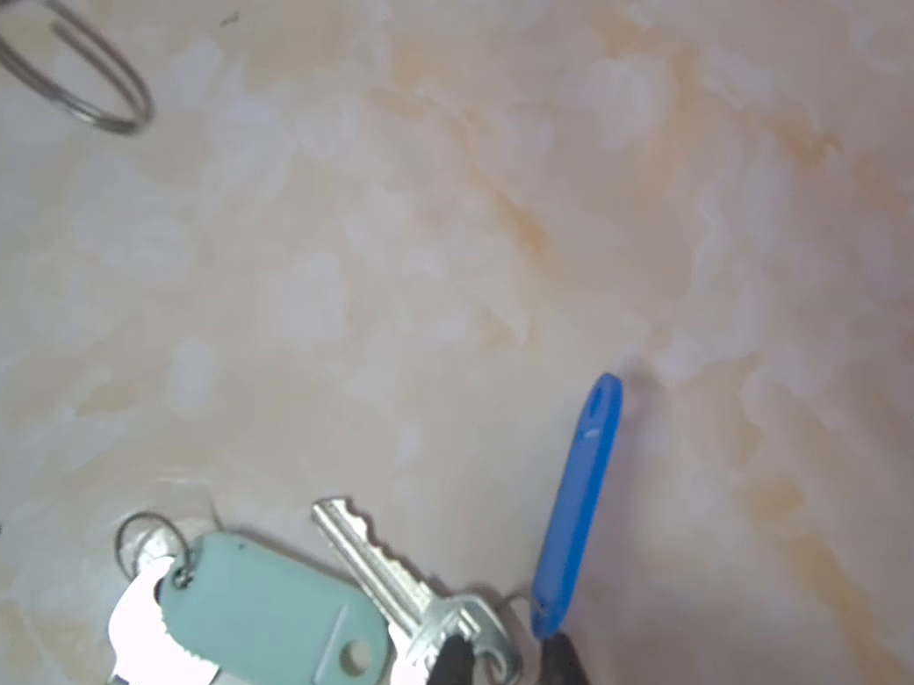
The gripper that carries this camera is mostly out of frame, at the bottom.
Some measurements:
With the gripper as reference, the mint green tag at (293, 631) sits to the left.
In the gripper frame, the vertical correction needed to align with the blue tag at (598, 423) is 1.8 cm up.
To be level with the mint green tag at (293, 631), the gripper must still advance 2.0 cm.
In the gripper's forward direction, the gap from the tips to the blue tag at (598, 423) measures 3.9 cm.
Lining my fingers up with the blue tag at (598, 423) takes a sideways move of 1.9 cm to the right.
